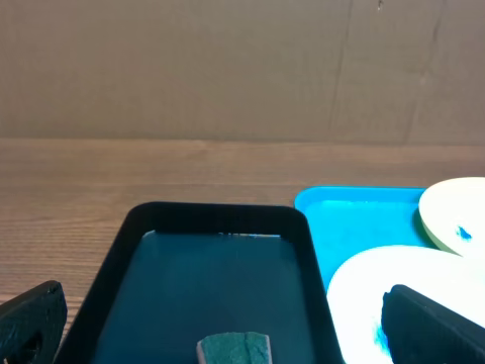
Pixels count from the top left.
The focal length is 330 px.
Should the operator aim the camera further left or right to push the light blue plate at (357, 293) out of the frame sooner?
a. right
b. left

b

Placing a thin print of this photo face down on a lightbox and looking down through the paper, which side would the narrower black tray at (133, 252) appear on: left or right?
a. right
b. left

a

